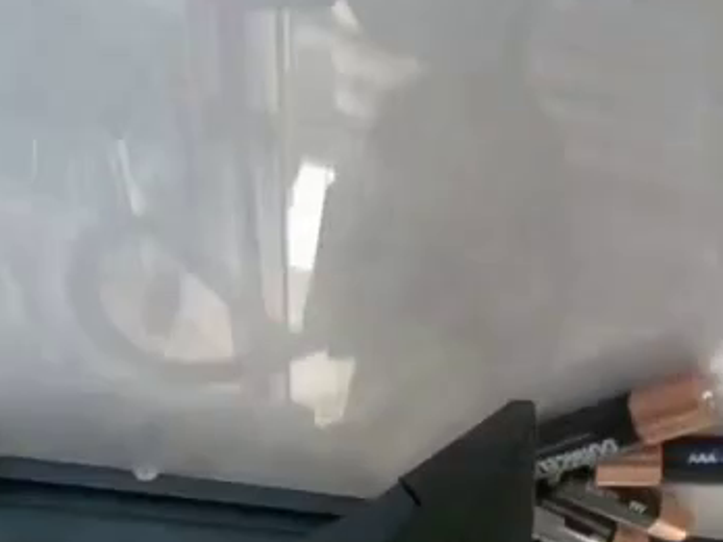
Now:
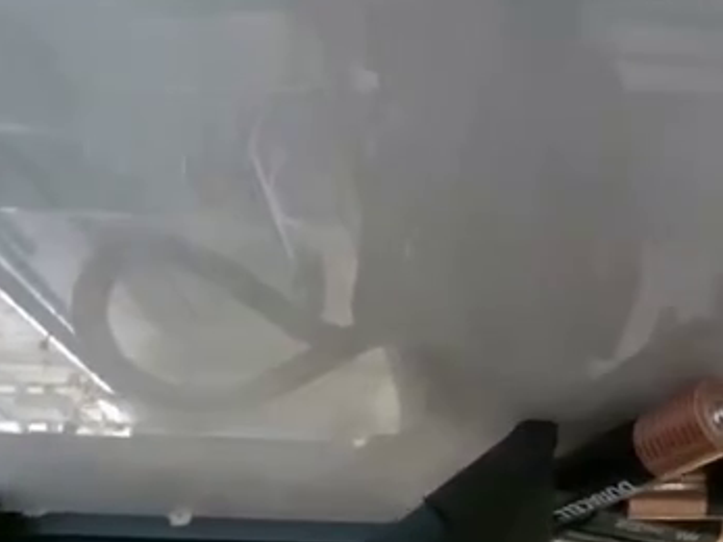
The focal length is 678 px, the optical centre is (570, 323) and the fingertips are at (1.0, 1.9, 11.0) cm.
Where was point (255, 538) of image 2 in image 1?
[212, 502]
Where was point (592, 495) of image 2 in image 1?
[574, 451]
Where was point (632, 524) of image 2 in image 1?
[597, 491]
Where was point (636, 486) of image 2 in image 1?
[619, 446]
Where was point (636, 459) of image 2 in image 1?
[629, 424]
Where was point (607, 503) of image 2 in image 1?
[585, 461]
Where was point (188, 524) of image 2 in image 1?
[153, 480]
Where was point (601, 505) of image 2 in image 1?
[579, 463]
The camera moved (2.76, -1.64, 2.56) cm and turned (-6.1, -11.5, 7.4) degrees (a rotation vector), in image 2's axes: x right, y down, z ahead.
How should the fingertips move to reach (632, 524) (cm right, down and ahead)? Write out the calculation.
Same point in image 1: (597, 491)
Lens distortion: small
Without the rotation = (597, 491) rotated by (6.1, 11.5, -7.4) degrees = (751, 406)
Parallax in x = 751 - 632 = 119 px
Pixels from centre = 751 - 570 = 181 px
Depth = (focal length * move right - pixels from centre * move ahead) / parallax = (678 * 2.76 - 181 * 2.56) / 119 = (1871.28 - 463.36) / 119 = 1407.92 / 119 = 11.8 cm
Right of the camera = (x - centre x) * depth / focal length = (632 - 570) * 11.8 / 678 = 1.1 cm
Down from the camera = (y - centre y) * depth / focal length = (524 - 323) * 11.8 / 678 = 3.5 cm
From the fingertips = (right, down, depth) - fingertips = (1.1, 3.5, 11.8) - (1.0, 1.9, 11.0) = (0.1, 1.6, 0.8) cm
Is that point where the fingertips would close? maybe
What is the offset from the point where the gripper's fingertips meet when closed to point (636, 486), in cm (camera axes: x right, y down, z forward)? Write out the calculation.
Same point in image 1: (619, 446)
Lens distortion: small
Without the rotation = (619, 446) rotated by (6.1, 11.5, -7.4) degrees = (769, 359)
Parallax in x = 769 - 636 = 133 px
Pixels from centre = 769 - 570 = 199 px
Depth = (focal length * move right - pixels from centre * move ahead) / parallax = (678 * 2.76 - 199 * 2.56) / 133 = (1871.28 - 509.44) / 133 = 1361.84 / 133 = 10.2 cm
Right of the camera = (x - centre x) * depth / focal length = (636 - 570) * 10.2 / 678 = 1.0 cm
Down from the camera = (y - centre y) * depth / focal length = (486 - 323) * 10.2 / 678 = 2.5 cm
From the fingertips = (right, down, depth) - fingertips = (1.0, 2.5, 10.2) - (1.0, 1.9, 11.0) = (0.0, 0.6, -0.8) cm
Is that point where the fingertips would close? yes
